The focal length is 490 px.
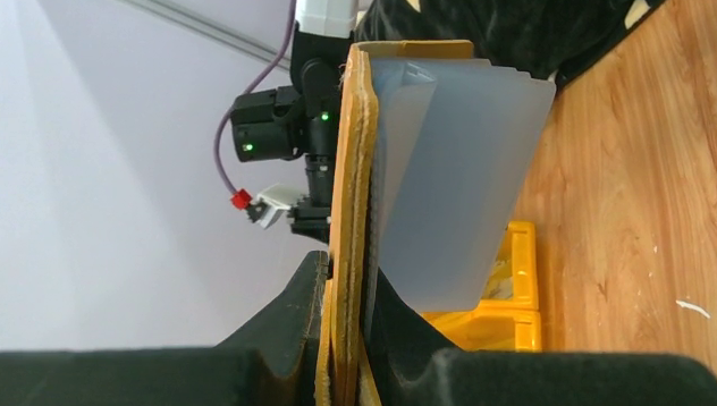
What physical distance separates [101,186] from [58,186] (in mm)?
67

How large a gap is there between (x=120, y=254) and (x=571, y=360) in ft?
2.96

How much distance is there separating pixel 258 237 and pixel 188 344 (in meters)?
0.23

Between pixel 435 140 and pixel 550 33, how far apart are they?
607 mm

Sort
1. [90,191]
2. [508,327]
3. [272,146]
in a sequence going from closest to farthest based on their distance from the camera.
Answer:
[272,146] → [508,327] → [90,191]

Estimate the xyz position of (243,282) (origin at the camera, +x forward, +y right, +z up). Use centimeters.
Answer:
(89.6, -21.2, -14.7)

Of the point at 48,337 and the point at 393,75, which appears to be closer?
the point at 393,75

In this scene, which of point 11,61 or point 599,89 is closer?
point 599,89

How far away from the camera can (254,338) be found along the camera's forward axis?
8.6cm

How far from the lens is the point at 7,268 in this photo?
75.3cm

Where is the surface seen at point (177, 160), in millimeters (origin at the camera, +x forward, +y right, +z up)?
(935, -347, 81)

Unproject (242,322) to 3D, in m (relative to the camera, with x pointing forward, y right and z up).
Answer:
(0.867, -0.208, -0.214)

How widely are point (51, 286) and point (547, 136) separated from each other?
2.618 ft

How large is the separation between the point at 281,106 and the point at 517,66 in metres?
0.37

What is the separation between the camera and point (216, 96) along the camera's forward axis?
102.2cm

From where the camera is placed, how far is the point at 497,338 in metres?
0.63

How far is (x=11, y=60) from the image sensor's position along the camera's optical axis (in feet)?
2.86

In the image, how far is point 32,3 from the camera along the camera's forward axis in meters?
0.92

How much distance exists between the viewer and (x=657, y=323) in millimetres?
460

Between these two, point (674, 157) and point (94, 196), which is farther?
point (94, 196)

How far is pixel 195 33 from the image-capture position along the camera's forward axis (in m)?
1.06

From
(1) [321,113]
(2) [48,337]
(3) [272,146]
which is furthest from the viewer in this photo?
(2) [48,337]

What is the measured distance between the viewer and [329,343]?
85 mm
